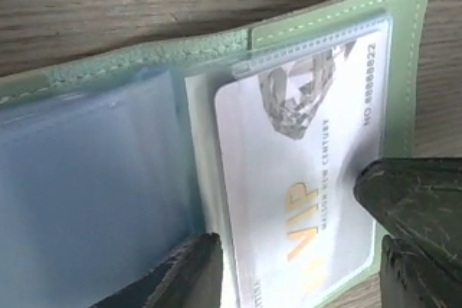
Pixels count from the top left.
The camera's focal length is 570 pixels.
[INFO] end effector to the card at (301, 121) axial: 0.9 inches
